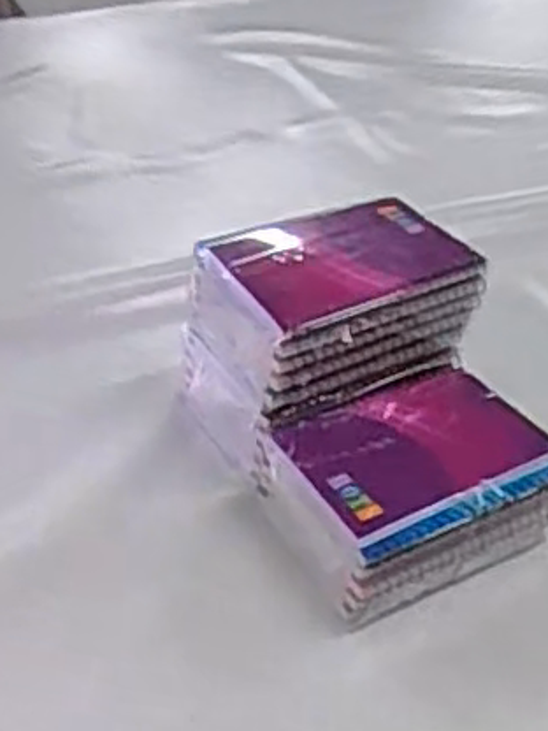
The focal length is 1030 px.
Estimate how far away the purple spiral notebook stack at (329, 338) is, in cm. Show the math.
Edge pixels: (203, 423), (481, 253)
Physical span ≈ 18.7 cm
Span in pixels = √((481 - 203)² + (423 - 253)²) = 326 px
Depth = focal length × physical span / span in pixels = 1030 × 18.7 / 326 = 59.1 cm
